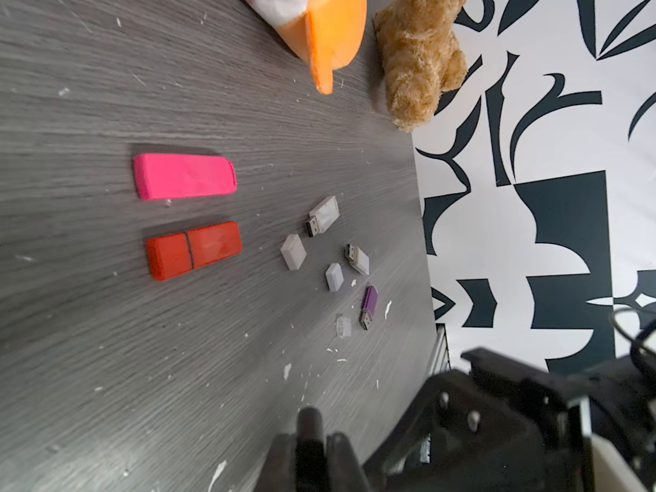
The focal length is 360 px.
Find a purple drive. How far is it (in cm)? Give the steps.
Pixel: (371, 289)
Endpoints: (364, 328), (373, 286)
Span in the image = √((373 − 364)² + (328 − 286)²) = 43 px
Real span ≈ 4.7 cm
Distance = focal length × real span ÷ span in the image = 360 × 4.7 ÷ 43 = 39.3 cm
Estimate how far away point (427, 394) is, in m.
0.194
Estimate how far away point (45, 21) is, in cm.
12.6
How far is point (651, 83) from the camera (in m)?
0.555
